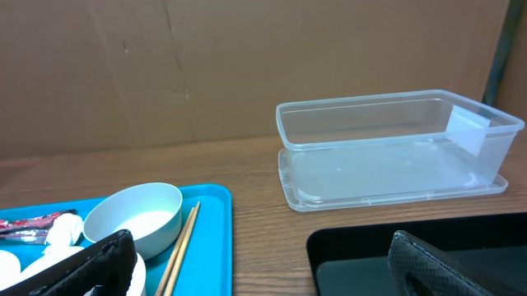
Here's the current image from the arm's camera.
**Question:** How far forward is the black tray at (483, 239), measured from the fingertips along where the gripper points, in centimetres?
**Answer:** 15.5 centimetres

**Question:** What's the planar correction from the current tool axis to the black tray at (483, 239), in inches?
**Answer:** right 9.7 inches; down 5.7 inches

